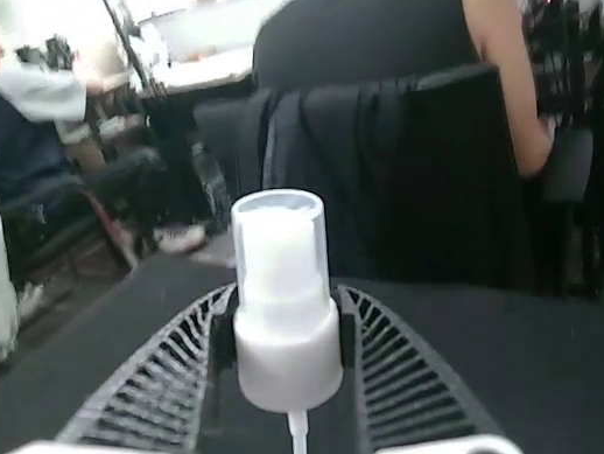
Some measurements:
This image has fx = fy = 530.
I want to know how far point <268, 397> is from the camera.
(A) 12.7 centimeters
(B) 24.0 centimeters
A
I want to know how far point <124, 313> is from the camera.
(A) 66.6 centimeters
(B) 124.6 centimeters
A
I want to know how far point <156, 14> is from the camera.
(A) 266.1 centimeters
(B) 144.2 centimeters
A
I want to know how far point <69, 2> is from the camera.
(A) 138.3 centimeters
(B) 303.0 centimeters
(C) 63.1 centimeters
B
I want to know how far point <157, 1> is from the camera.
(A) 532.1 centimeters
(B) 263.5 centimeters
B
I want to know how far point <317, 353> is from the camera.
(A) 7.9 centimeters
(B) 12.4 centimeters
B
